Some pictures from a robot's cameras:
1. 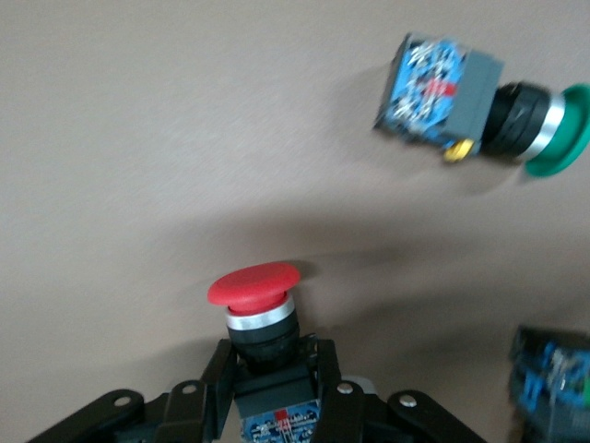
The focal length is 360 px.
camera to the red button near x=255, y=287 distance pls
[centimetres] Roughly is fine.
14 centimeters
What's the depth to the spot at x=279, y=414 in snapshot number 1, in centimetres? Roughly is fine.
14 centimeters
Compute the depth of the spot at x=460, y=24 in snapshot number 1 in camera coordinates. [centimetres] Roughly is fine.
16 centimeters
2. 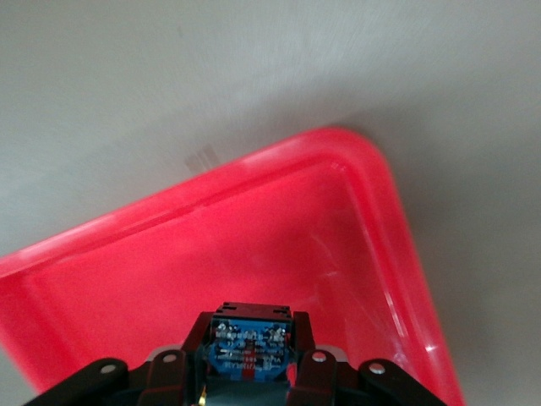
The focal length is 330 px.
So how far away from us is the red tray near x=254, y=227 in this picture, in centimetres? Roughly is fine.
23 centimeters
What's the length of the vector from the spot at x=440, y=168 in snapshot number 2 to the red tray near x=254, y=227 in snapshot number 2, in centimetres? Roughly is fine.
13 centimeters
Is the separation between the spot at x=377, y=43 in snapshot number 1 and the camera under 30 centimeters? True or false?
true
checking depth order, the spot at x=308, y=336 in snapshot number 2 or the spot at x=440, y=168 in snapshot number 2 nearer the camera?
the spot at x=308, y=336 in snapshot number 2
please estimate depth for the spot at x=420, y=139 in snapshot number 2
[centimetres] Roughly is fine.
20 centimeters
